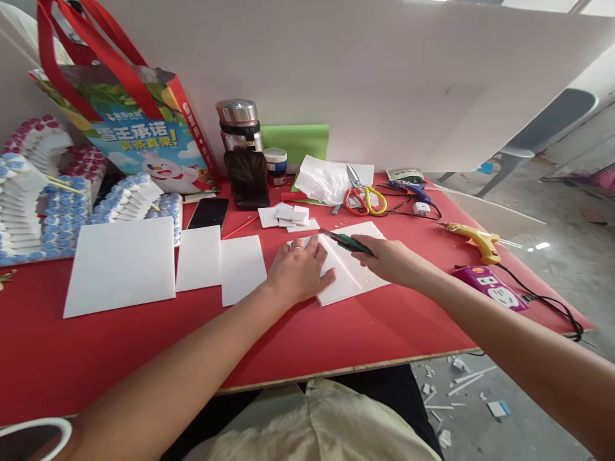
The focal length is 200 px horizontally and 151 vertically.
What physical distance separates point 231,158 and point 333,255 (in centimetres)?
73.8

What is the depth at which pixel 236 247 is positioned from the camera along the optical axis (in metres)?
0.386

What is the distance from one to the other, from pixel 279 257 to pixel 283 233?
118 millimetres

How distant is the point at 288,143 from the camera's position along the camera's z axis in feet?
1.523

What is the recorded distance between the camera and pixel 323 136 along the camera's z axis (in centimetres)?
43.3

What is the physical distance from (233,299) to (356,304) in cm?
20.2

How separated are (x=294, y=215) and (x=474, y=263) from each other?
1.283 feet

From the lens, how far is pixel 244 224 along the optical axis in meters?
0.433

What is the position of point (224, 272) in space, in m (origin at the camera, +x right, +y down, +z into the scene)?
(-0.148, 0.100, 0.349)

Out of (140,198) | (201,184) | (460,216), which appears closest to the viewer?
(140,198)

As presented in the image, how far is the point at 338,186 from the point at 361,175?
0.086 metres

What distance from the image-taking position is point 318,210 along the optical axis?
19.36 inches

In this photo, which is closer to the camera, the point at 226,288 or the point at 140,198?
the point at 226,288

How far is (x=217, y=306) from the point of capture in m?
0.306

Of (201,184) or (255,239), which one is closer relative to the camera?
(255,239)

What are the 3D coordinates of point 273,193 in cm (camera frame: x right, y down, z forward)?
(-9.1, -12.8, 52.0)

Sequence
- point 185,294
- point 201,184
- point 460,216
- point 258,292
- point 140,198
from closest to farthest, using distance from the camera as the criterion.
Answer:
point 258,292 → point 185,294 → point 140,198 → point 201,184 → point 460,216

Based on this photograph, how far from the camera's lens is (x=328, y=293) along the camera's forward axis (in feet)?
1.084

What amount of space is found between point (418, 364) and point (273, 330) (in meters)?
0.955

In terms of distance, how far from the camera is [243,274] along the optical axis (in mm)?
348

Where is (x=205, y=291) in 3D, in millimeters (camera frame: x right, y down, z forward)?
(-170, 135, 323)

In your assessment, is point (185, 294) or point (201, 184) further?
point (201, 184)

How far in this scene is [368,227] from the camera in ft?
1.511
